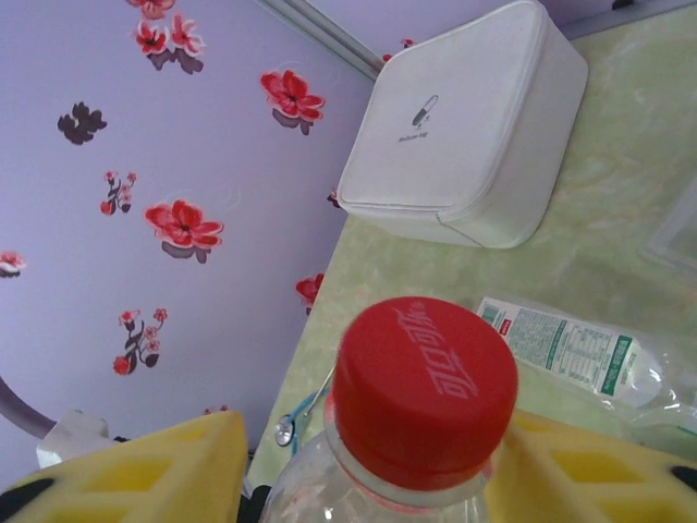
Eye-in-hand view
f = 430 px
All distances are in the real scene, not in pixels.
Work out how far pixel (526, 133) is from pixel (453, 276). Round it. Say it as you would aloud.

seventeen centimetres

what is distance of the red cap to the camera
Round it. Say it as you would aloud.

seven centimetres

